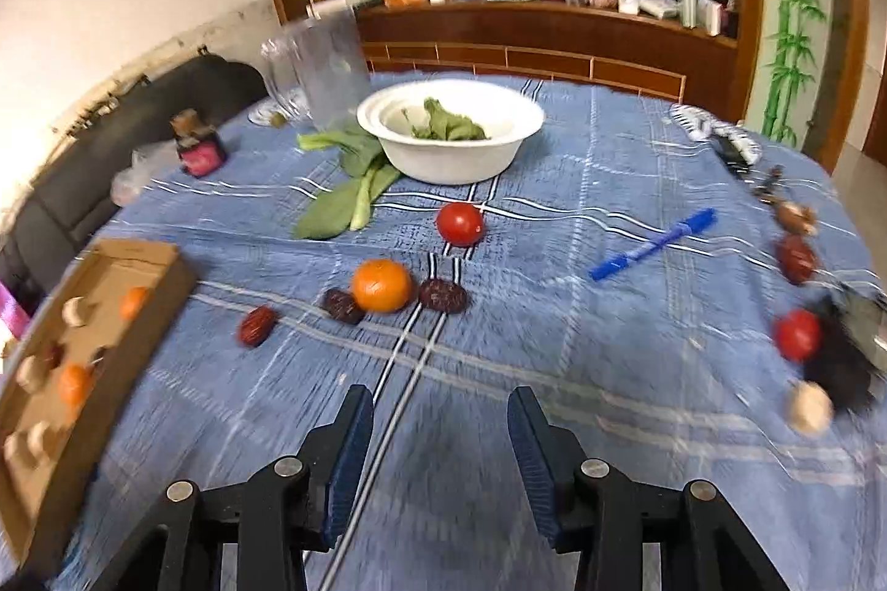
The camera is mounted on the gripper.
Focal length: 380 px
greater camera distance (the tomato at [460, 224], the red jar at [200, 153]) = the red jar
the tomato at [460, 224] width estimate = 3.2 cm
closest to lens, the blue pen at [652, 244] or the white bowl at [449, 161] = the blue pen
